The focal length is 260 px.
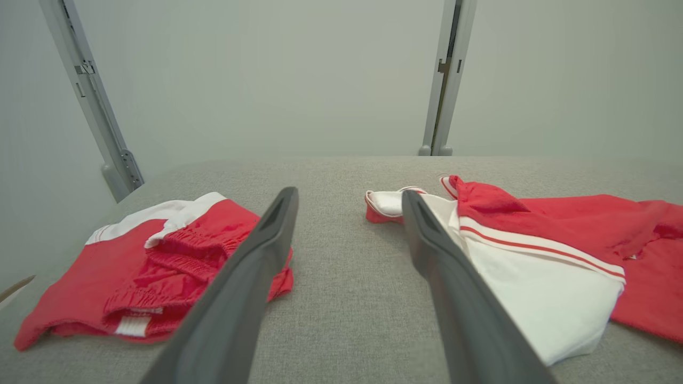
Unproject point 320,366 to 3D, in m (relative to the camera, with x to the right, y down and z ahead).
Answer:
(-0.015, 0.129, 0.180)

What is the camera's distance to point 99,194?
68.3cm

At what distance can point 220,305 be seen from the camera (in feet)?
0.192

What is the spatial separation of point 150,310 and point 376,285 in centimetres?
17.6

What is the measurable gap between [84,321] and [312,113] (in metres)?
0.700

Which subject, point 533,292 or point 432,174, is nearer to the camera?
point 533,292

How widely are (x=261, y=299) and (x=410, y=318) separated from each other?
0.569ft

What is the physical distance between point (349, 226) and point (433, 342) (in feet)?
0.449

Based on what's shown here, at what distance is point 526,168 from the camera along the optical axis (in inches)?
16.99

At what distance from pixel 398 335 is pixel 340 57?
701 millimetres

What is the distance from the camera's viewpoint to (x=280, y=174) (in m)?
0.408

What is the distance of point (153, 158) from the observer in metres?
0.849

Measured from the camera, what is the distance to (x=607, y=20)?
66.3cm

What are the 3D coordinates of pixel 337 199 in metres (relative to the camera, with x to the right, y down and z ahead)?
(-0.005, 0.021, 0.341)

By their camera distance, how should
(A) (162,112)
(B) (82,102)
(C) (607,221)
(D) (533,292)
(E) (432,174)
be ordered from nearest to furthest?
(D) (533,292) < (C) (607,221) < (E) (432,174) < (B) (82,102) < (A) (162,112)

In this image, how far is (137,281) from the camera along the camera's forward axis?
0.639ft

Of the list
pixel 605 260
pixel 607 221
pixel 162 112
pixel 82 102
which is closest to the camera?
pixel 605 260

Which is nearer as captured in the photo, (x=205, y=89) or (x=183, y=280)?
(x=183, y=280)

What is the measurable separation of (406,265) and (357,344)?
0.285 ft

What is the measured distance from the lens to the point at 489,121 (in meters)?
0.810

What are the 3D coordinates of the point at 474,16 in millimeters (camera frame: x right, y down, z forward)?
(351, -442, 671)

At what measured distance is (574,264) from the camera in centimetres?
21.9
